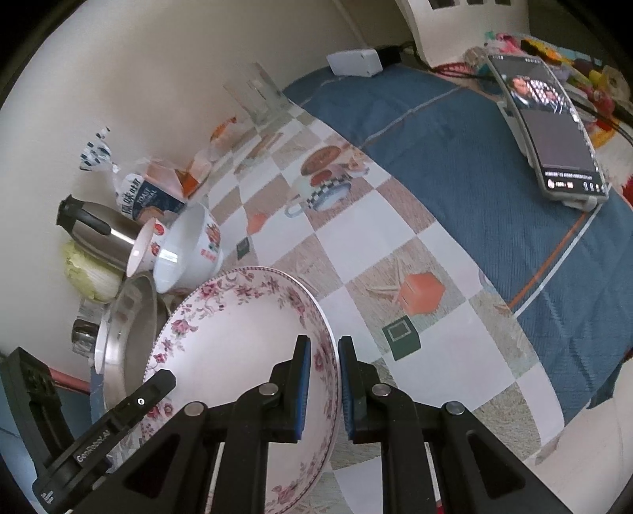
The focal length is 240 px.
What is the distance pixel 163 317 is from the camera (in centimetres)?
23.6

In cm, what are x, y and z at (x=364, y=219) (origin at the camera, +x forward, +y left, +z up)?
(19.7, -3.6, 5.0)

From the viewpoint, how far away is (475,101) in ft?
0.593

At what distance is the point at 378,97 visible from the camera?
25.9cm

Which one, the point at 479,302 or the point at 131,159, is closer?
the point at 479,302

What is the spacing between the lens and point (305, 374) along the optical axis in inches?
3.61

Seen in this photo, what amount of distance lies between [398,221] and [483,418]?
6.08 inches

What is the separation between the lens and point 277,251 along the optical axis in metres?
0.235

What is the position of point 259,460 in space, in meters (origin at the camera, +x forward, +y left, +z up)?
(0.048, 0.016, -0.046)

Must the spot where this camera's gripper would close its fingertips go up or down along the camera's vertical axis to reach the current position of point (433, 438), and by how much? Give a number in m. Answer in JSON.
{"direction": "down", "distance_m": 0.017}

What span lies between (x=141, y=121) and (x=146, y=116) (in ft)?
0.060

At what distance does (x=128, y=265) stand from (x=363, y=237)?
41.4 centimetres

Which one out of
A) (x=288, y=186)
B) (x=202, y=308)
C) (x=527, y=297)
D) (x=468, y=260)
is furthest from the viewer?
(x=288, y=186)

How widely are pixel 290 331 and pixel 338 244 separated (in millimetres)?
85

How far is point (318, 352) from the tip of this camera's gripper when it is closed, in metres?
0.010

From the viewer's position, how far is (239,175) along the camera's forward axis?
34.9cm

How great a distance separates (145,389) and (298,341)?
0.133m

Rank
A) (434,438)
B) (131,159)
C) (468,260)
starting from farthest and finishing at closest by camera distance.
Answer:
(131,159) > (468,260) > (434,438)

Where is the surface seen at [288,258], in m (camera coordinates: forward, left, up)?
(0.224, 0.030, 0.019)

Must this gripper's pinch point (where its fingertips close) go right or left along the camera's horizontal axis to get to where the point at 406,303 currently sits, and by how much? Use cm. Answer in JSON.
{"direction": "right", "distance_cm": 5.6}

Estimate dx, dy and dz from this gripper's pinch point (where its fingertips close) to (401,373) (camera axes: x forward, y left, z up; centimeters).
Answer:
(1.1, -5.0, -2.4)

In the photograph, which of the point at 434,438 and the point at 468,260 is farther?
the point at 468,260

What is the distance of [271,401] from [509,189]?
209 millimetres

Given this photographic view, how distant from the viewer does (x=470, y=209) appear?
0.152m

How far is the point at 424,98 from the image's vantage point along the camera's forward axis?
219mm

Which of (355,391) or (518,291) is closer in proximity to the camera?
(355,391)

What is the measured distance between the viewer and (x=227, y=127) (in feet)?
1.320
